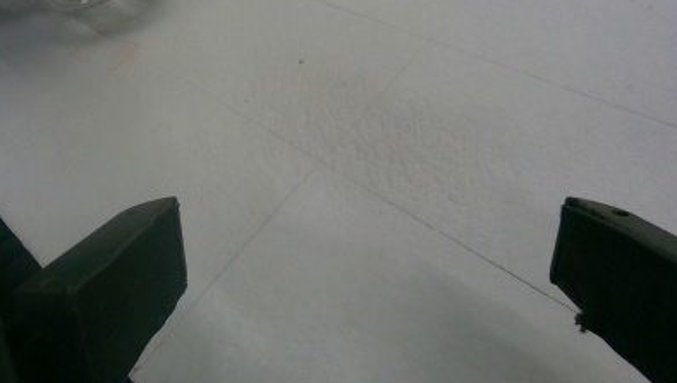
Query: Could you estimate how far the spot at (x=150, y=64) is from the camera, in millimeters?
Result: 218mm.
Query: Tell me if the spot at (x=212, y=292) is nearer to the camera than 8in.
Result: Yes.
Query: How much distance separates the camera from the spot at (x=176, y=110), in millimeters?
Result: 196mm.
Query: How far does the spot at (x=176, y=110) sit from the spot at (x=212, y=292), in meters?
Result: 0.104m.
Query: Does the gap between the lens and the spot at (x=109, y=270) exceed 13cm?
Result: No.
